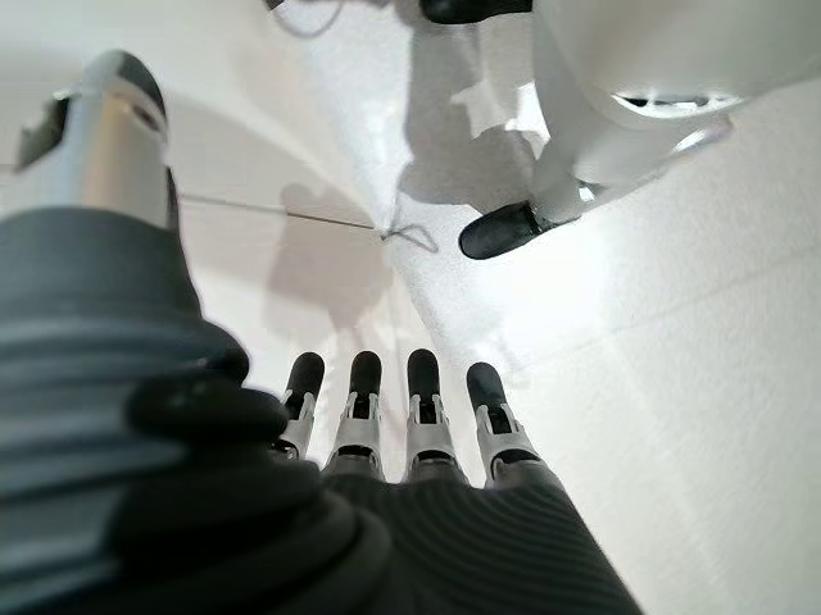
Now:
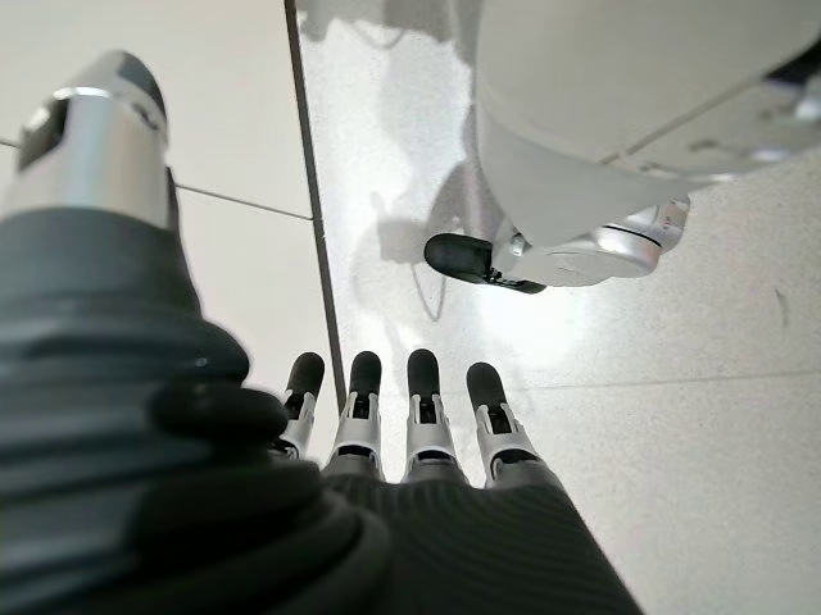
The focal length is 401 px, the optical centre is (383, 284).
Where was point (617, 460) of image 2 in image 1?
[747, 360]
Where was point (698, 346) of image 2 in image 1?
[785, 225]
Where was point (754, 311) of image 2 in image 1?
out of view
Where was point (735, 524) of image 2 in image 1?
out of view
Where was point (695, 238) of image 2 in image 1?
[748, 124]
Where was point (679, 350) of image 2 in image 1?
[769, 234]
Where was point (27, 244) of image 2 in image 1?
on the gripper
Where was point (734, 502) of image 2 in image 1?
out of view
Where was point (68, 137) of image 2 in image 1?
on the gripper
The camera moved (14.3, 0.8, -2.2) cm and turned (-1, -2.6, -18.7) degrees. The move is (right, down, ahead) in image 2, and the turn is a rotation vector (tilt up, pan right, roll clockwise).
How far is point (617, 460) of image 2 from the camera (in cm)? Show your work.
In image 1: (747, 360)
Lens distortion: too large to triangulate
Depth by eye ≈ 58.7 cm
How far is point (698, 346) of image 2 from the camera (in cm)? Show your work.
In image 1: (785, 225)
Lens distortion: too large to triangulate
Depth by eye ≈ 56.7 cm
